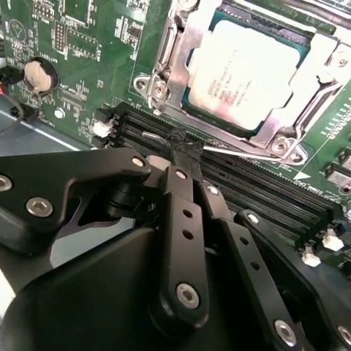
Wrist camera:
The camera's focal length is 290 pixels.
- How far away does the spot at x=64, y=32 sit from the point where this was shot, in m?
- 0.159m from the camera.
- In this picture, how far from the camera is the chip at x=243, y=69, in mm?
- It's roughly 133mm from the lens.
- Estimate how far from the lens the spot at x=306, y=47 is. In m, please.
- Close to 0.122m.
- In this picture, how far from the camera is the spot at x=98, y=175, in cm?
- Estimated at 9.3cm.
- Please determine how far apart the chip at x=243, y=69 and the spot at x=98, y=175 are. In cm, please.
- Just about 8.4cm.
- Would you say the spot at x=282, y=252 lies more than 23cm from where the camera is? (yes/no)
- no
